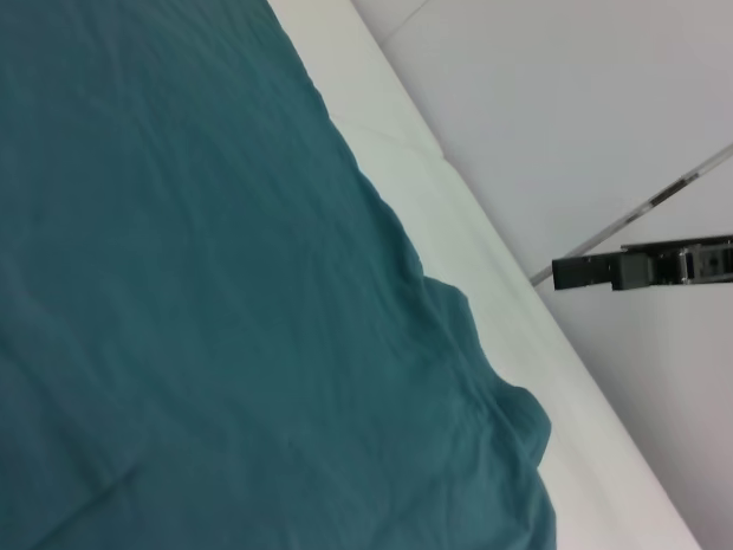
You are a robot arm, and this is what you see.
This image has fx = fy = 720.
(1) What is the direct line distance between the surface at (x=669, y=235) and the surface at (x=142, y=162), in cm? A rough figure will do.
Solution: 61 centimeters
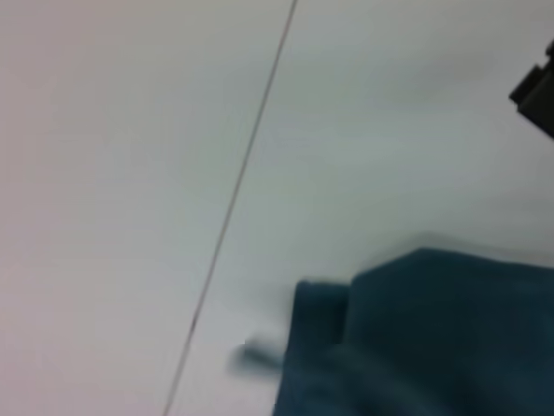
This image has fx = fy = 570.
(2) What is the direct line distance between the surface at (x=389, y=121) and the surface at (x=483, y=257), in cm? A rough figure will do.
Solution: 13 centimeters
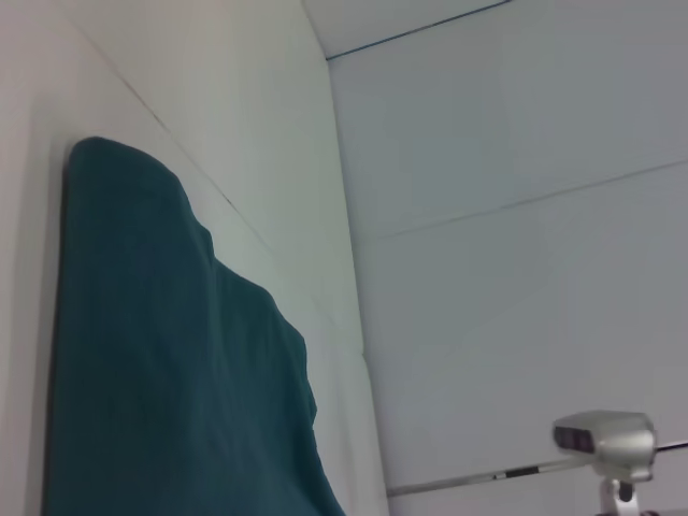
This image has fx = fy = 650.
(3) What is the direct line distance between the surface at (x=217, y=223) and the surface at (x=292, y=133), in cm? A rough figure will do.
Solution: 34 centimeters
